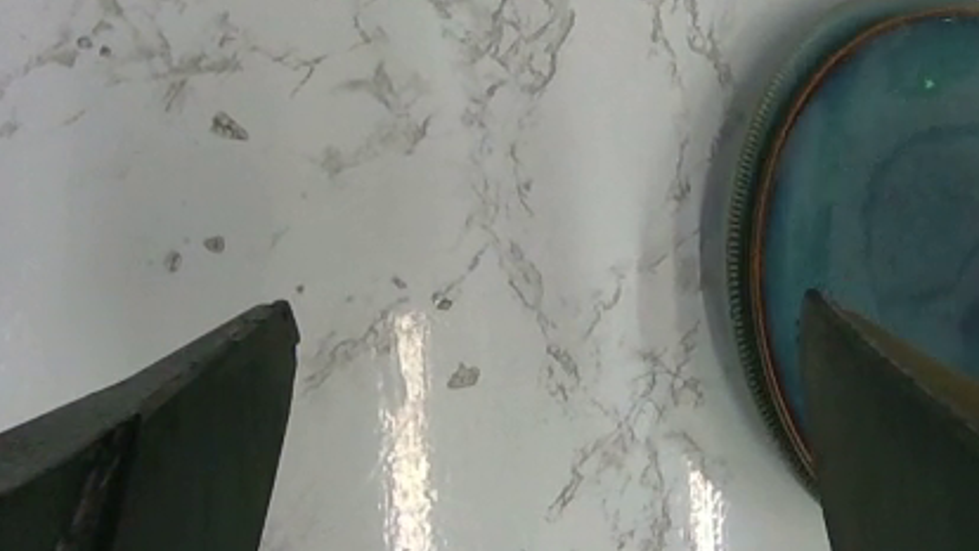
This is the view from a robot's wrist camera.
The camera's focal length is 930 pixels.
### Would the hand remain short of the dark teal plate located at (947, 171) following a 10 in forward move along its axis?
nope

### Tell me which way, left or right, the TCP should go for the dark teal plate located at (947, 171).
From what I can see, right.

